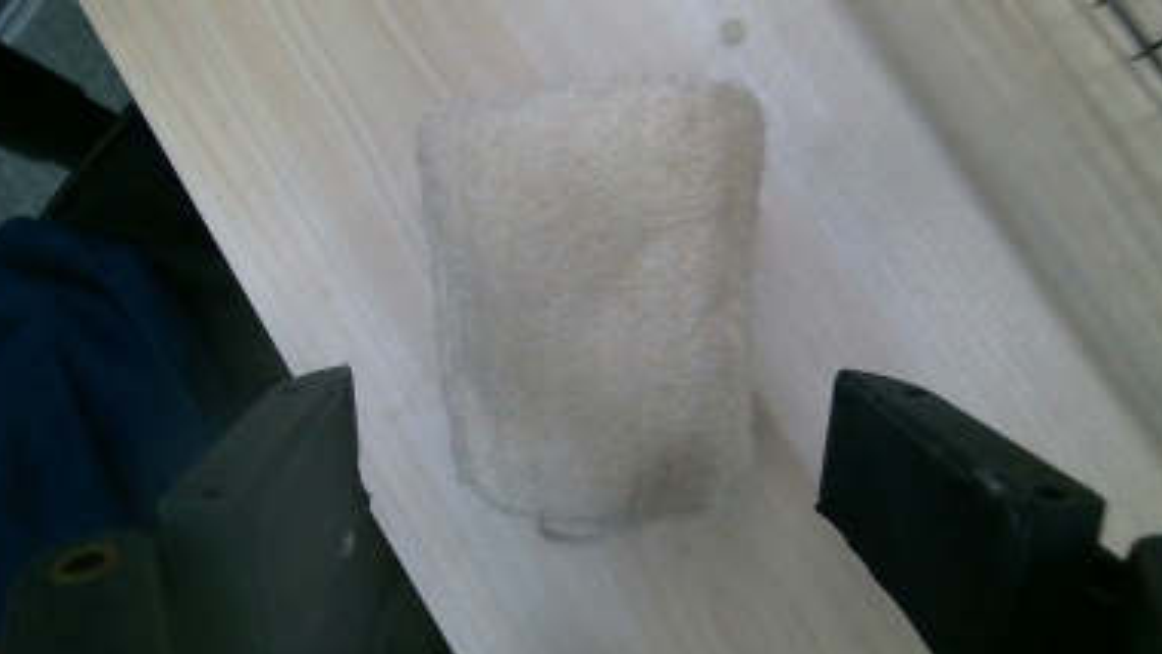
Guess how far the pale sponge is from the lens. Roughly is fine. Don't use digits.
eleven centimetres
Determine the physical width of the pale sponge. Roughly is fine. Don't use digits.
six centimetres
